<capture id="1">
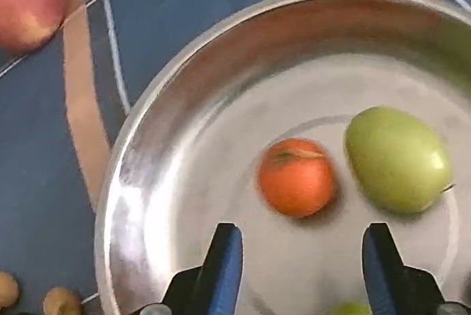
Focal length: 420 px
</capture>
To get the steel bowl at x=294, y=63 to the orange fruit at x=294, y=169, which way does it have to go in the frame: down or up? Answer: down
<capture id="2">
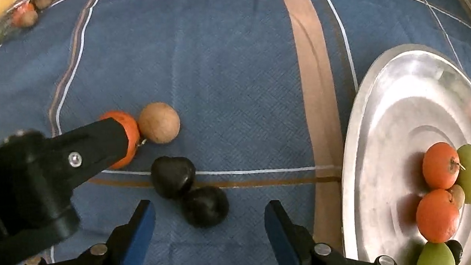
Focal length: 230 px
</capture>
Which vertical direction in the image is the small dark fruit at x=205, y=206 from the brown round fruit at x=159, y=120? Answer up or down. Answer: down
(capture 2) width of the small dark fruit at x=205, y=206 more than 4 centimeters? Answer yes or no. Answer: No
